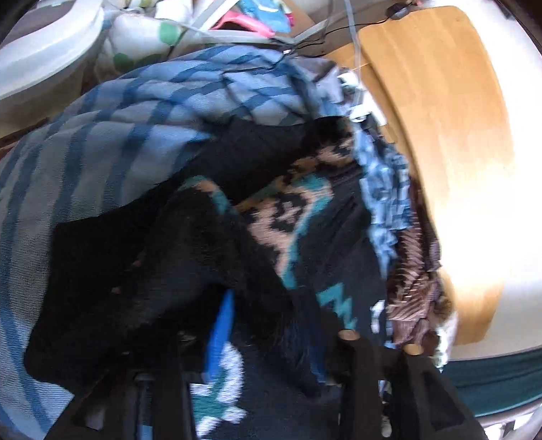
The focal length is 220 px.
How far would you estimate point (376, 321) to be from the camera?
34.3cm

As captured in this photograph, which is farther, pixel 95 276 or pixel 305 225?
pixel 305 225

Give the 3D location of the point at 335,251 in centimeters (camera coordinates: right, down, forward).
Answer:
(6.5, 3.1, 21.3)

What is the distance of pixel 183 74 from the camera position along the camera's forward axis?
151 mm

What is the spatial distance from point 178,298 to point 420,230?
0.596 meters

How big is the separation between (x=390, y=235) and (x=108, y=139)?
0.504 metres

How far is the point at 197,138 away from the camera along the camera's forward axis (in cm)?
13.5

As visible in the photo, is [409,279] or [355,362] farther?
[409,279]

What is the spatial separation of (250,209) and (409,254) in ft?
1.580

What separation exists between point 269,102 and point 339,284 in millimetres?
220

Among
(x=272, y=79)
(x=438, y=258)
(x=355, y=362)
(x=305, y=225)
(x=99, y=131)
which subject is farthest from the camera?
(x=438, y=258)

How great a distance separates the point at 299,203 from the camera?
147mm

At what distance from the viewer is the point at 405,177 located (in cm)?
41.0

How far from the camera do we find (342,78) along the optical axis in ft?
1.167

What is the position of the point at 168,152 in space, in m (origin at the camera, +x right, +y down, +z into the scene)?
(-0.066, -0.044, 0.126)

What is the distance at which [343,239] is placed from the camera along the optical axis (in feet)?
0.727

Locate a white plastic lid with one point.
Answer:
(45, 46)

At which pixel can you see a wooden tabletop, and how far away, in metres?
[430, 117], 0.367 metres

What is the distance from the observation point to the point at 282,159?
0.169 metres

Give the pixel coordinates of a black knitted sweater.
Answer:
(155,263)

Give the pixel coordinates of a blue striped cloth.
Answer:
[77, 163]
